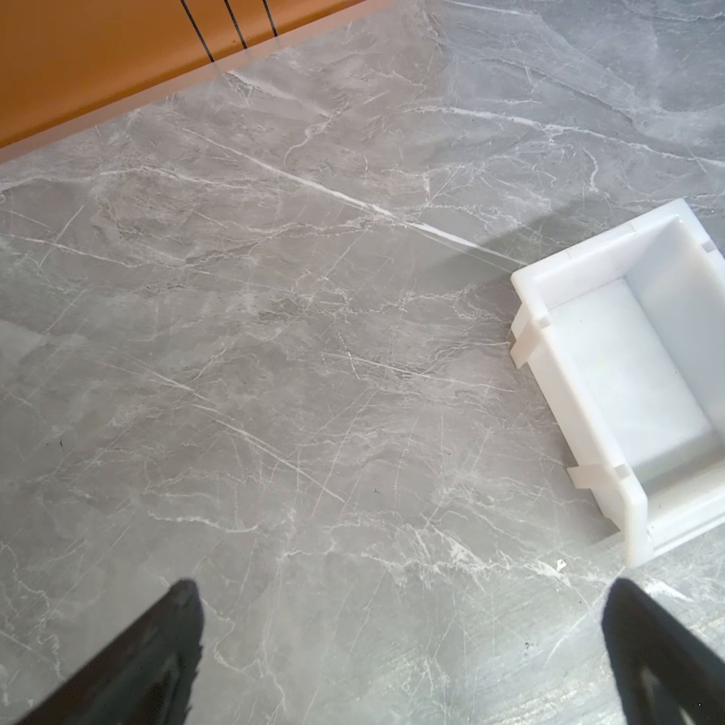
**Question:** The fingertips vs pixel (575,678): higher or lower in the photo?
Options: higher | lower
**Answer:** higher

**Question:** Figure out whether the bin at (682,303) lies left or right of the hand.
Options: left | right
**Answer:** right

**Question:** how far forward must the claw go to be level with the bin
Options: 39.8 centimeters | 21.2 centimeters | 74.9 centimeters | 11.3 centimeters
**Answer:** 21.2 centimeters

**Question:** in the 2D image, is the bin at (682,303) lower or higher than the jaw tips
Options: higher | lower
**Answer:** higher

